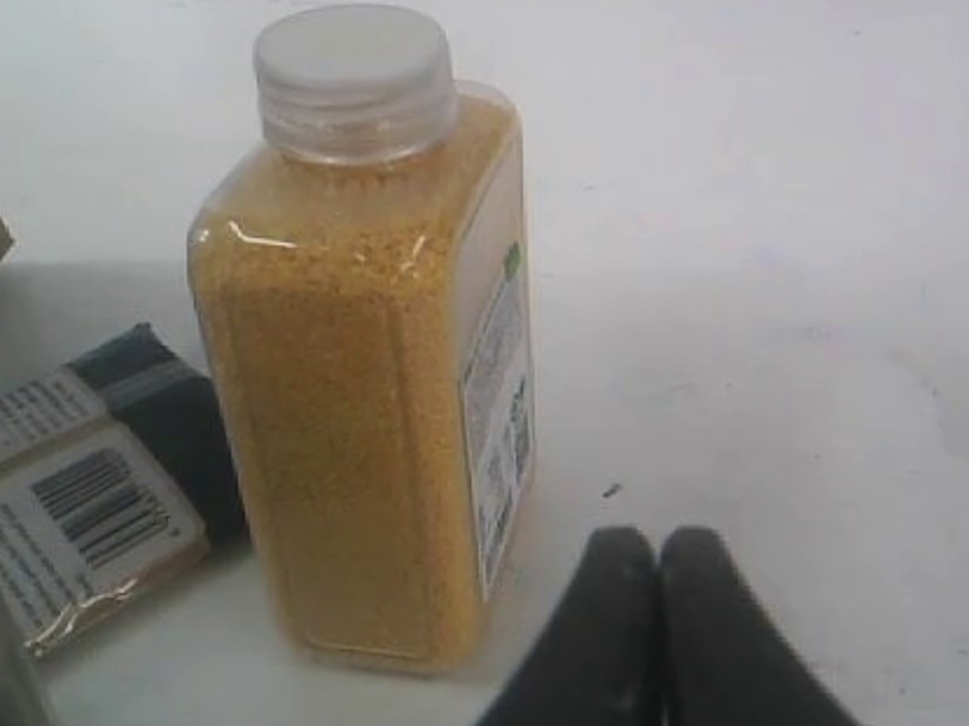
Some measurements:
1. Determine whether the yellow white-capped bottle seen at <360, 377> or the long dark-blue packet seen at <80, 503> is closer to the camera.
yellow white-capped bottle
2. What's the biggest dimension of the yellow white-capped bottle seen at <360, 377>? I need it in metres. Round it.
0.17
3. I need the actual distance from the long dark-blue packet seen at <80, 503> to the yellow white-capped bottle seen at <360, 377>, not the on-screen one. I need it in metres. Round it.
0.13
